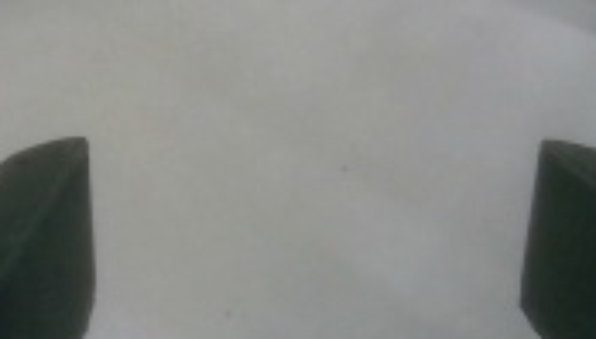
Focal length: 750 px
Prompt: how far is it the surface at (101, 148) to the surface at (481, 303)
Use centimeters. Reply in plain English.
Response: ~10.9 centimeters

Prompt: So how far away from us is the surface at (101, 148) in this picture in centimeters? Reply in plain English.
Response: It's 20.8 centimeters away.

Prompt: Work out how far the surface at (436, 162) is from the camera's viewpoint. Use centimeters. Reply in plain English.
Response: That's 19.3 centimeters.

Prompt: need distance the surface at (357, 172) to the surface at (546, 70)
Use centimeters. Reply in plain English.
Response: Approximately 5.9 centimeters.

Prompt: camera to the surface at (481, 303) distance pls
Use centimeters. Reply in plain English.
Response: Looks like 17.2 centimeters.

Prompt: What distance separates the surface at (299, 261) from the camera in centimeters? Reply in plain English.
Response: About 18.3 centimeters.

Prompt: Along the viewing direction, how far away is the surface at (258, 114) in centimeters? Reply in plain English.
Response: I'd estimate 20.8 centimeters.

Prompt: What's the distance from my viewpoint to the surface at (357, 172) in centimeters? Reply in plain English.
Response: Somewhere near 19.4 centimeters.

